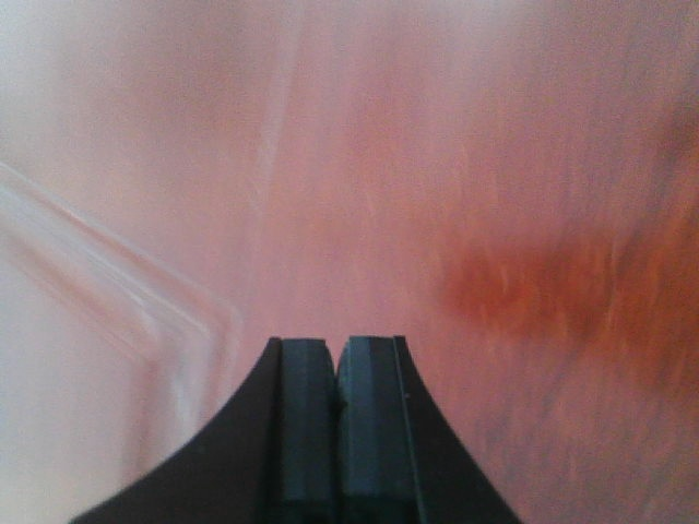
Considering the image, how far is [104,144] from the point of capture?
0.750 feet

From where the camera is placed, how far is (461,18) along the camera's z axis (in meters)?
0.127

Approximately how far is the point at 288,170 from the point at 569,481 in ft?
0.370

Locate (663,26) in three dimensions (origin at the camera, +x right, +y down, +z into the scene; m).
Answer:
(0.063, -0.041, 0.104)

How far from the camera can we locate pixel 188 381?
21.8 cm

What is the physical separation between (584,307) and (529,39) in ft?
0.196

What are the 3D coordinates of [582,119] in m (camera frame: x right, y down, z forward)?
(0.052, -0.025, 0.114)

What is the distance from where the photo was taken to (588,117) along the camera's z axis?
0.114 m

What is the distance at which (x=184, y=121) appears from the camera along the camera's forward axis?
0.652 ft

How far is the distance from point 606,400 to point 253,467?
83 mm

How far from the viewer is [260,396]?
9.0cm

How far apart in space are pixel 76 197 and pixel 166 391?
95mm

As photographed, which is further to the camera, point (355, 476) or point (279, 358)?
point (279, 358)

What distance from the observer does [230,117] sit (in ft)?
0.596

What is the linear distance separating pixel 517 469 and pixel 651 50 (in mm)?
99

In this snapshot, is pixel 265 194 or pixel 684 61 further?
pixel 265 194

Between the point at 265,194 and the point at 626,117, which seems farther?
the point at 265,194

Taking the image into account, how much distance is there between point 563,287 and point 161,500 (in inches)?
3.64

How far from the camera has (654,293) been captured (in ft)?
0.360

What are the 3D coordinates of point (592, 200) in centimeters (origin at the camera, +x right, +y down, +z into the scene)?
(5.4, -0.8, 11.4)

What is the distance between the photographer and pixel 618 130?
0.111 m

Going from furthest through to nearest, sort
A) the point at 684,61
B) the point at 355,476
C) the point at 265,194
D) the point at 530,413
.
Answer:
the point at 265,194 → the point at 530,413 → the point at 684,61 → the point at 355,476

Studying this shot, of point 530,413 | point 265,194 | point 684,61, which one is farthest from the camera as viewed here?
point 265,194
